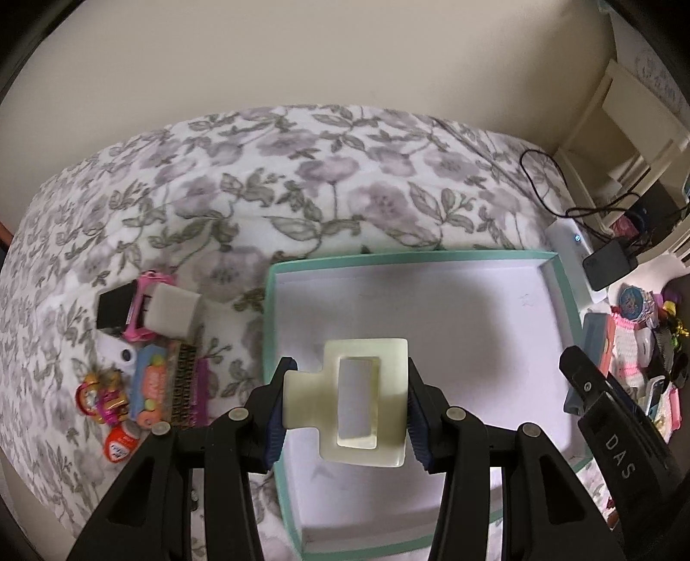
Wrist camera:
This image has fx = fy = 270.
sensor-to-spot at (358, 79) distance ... 293 millimetres
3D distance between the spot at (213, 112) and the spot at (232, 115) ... 48 millimetres
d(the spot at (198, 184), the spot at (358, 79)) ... 272 millimetres
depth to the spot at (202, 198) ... 243 millimetres
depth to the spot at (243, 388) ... 187 millimetres
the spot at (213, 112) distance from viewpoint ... 317 millimetres
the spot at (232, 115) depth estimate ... 312 millimetres
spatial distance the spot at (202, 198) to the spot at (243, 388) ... 200 millimetres
